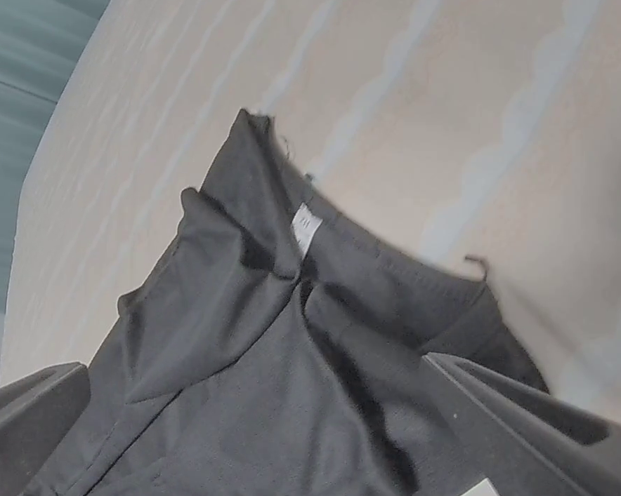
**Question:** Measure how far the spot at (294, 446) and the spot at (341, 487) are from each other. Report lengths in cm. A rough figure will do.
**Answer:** About 3 centimeters, straight-line.

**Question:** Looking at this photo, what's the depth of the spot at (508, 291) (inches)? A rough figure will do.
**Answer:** Roughly 5 inches.

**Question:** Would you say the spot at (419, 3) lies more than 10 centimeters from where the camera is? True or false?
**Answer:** True.

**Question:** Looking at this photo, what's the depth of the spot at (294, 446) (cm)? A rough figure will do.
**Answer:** That's 15 centimeters.

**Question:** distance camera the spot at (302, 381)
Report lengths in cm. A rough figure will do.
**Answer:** The depth is 16 centimeters.

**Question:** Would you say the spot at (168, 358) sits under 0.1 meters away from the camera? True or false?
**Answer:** False.

